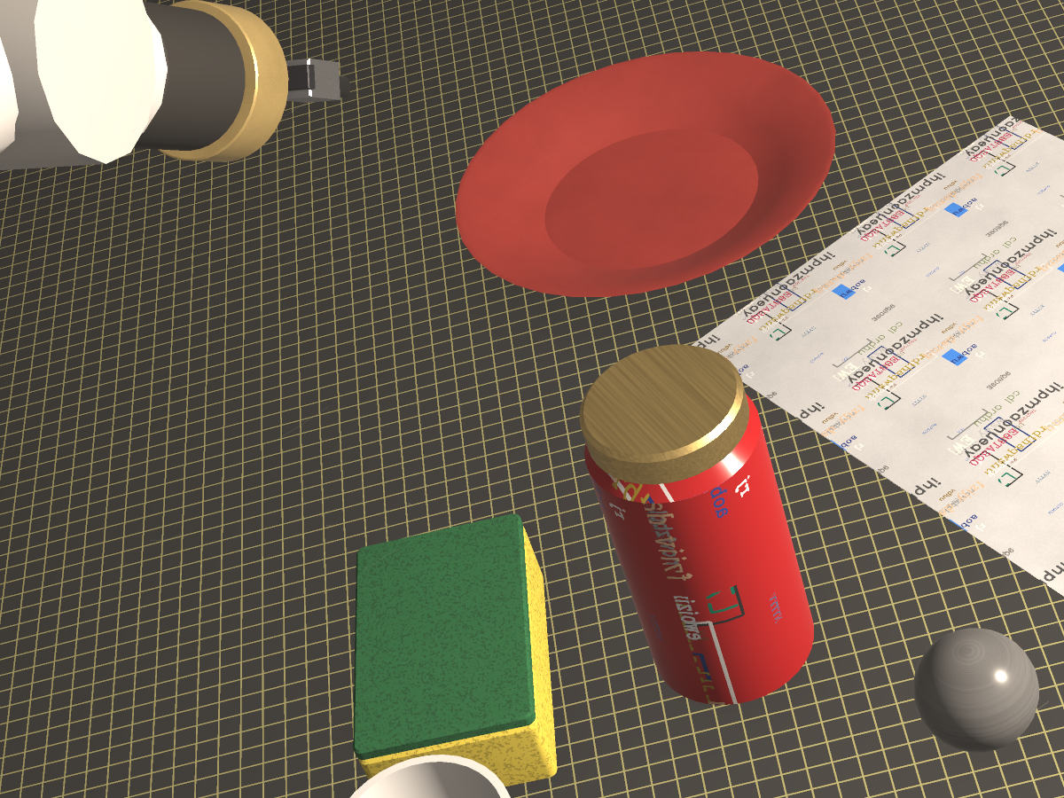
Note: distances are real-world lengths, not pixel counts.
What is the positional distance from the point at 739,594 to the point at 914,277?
25.8 cm

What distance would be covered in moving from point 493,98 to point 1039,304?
364 mm

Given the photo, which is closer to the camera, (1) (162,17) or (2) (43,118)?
(2) (43,118)

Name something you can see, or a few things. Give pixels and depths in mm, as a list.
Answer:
- plate [645,174]: 1081 mm
- sponge [454,652]: 827 mm

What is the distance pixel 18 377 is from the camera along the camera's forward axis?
1.103 metres

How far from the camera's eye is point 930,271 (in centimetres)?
97.6

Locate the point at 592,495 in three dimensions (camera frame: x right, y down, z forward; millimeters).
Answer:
(27, 42, 928)

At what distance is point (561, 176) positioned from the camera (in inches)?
43.23

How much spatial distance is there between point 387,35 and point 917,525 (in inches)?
20.95

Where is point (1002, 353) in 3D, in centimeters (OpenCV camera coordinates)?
(20.7, -2.0, 92.5)

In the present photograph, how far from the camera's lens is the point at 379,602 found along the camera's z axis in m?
0.857

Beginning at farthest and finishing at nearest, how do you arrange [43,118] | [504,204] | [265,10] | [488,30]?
1. [265,10]
2. [488,30]
3. [504,204]
4. [43,118]

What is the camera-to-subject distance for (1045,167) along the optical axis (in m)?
1.009

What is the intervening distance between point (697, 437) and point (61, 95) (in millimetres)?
281

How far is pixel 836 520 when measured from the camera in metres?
0.879

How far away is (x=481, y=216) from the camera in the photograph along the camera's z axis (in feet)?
3.501

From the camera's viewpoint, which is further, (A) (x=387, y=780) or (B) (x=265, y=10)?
(B) (x=265, y=10)

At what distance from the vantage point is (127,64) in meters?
0.852
